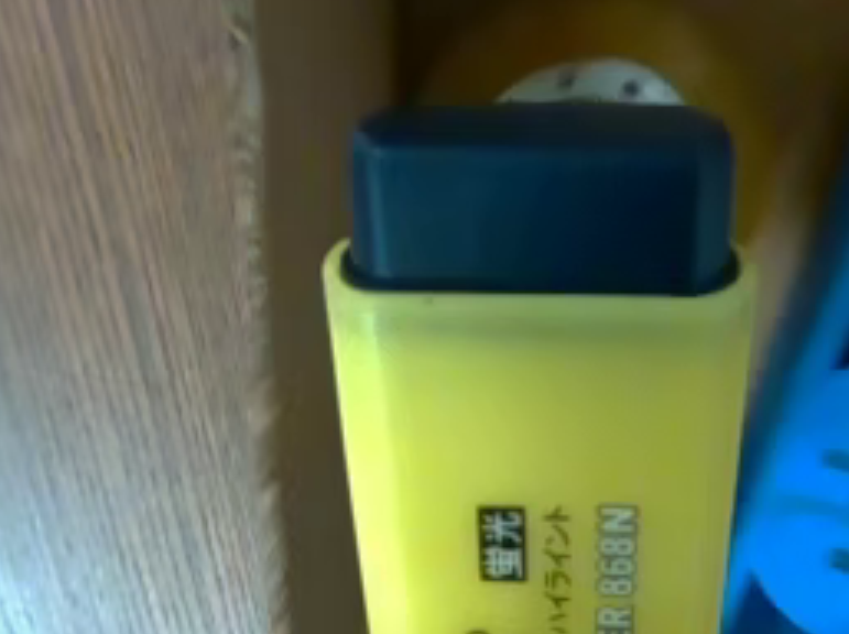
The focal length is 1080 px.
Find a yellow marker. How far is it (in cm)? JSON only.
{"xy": [540, 288], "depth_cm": 6.5}
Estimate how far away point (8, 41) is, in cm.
17.2
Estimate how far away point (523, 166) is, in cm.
6.3
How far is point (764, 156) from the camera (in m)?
0.181
